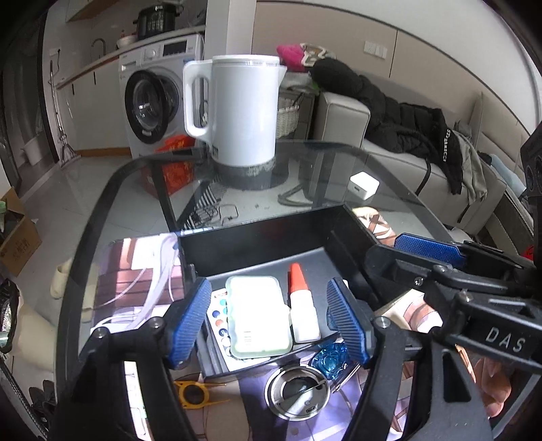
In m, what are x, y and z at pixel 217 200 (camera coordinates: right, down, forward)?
(-0.084, -0.041, 0.328)

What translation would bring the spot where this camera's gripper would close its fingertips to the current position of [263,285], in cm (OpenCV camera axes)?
(-0.6, 2.2, 6.2)

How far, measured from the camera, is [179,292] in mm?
202

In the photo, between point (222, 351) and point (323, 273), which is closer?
point (222, 351)

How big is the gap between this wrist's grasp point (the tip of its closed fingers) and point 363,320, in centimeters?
6.9

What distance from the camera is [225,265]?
0.212 metres

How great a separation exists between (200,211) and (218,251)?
135mm

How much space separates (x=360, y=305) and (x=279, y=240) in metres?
0.136

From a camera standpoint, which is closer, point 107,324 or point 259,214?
point 107,324

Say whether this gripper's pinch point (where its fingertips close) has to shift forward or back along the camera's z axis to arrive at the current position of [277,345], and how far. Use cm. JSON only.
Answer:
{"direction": "forward", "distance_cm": 2.0}

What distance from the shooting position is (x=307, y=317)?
17.7 centimetres

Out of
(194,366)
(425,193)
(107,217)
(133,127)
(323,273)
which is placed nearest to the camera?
(194,366)

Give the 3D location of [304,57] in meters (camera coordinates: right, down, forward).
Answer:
(0.206, -0.991, 0.918)

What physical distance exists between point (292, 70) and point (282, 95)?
0.584ft

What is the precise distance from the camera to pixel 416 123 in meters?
0.845

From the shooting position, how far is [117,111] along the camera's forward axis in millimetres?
1071

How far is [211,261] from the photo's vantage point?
20.0 centimetres

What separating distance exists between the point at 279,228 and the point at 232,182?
0.644 ft

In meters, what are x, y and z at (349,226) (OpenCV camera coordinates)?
(0.085, 0.001, 0.211)

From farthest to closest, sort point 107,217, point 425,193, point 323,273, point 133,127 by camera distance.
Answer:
1. point 133,127
2. point 425,193
3. point 107,217
4. point 323,273

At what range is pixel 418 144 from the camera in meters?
0.814

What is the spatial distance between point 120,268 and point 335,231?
0.271m

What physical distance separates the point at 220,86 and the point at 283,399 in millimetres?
440

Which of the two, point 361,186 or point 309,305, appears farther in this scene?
point 361,186

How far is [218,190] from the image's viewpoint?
34.6cm

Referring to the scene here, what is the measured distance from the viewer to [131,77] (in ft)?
2.494

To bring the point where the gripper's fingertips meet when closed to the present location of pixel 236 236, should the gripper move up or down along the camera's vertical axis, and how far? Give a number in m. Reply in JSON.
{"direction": "up", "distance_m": 0.025}
